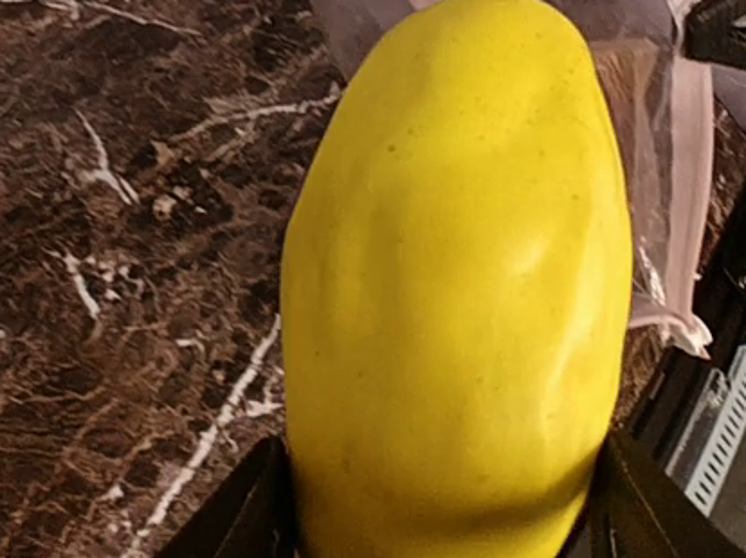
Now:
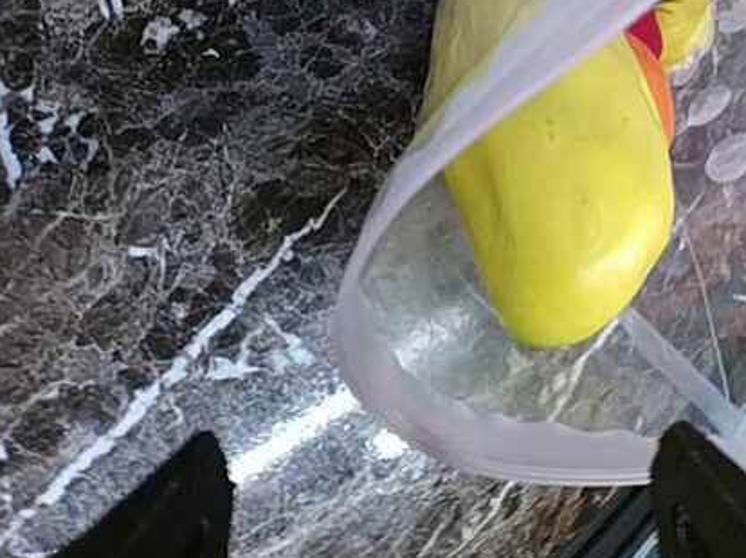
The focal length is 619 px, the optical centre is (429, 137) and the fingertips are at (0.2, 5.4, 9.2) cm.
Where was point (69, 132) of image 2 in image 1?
[123, 278]
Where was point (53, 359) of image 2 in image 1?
[143, 421]
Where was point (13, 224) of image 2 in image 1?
[101, 340]
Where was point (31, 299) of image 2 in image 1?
[122, 385]
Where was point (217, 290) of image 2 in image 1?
[240, 357]
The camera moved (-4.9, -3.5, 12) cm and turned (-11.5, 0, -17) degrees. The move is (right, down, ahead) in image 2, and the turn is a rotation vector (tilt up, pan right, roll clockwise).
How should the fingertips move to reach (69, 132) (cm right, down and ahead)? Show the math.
In image 1: (123, 278)
Lens distortion: too large to triangulate
Depth: about 19.5 cm
Right of the camera: about -12.8 cm
Down from the camera: about -0.2 cm
Offset = (right, down, depth) - fingertips = (-12.8, -0.2, 19.5) - (0.2, 5.4, 9.2) = (-13.0, -5.6, 10.3) cm
Is that point where the fingertips would close? no
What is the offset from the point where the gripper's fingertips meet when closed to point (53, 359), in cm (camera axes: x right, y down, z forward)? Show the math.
In image 1: (143, 421)
Lens distortion: significant, but it mostly cancels in the depth
Without the rotation = (143, 421) rotated by (11.5, 0, 17) degrees = (109, 195)
Shift in y = 195 - 359 = -164 px
Pixels from centre = 195 - 137 = 58 px
Depth = (focal length * move down - pixels from centre * move ahead) / shift = (619 * (-3.5) - 58 * 12) / (-164) = (-2166.5 - 696) / (-164) = -2862.5 / (-164) = 17.5 cm
Right of the camera: about -12.9 cm
Down from the camera: about 7.6 cm
Offset = (right, down, depth) - fingertips = (-12.9, 7.6, 17.5) - (0.2, 5.4, 9.2) = (-13.1, 2.2, 8.3) cm
Is that point where the fingertips would close? no
